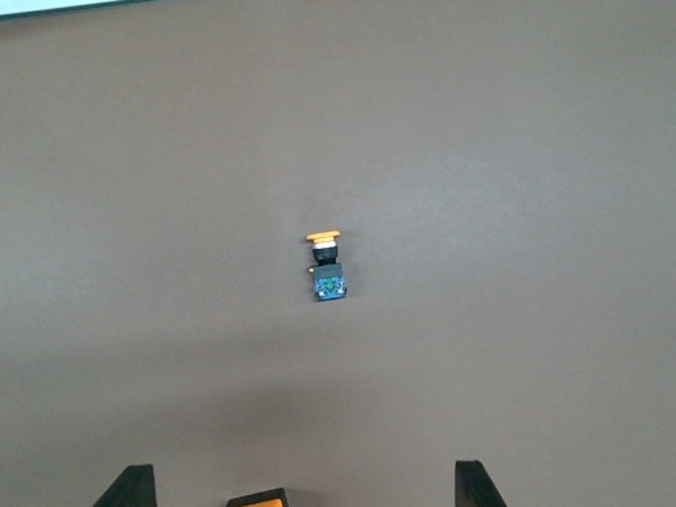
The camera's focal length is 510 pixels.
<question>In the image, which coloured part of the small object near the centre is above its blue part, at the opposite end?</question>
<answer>The yellow-orange cap is at the opposite end, above the blue part.</answer>
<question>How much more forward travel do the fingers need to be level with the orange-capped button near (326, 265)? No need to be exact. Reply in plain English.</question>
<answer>Something like 43 centimeters.</answer>
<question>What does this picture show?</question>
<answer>A small device with a yellow-orange cap, a black neck and a blue base lies on a plain greyish-brown surface, with dark gripper parts at the bottom edge.</answer>
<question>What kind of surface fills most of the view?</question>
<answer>A plain, smooth greyish-brown surface</answer>
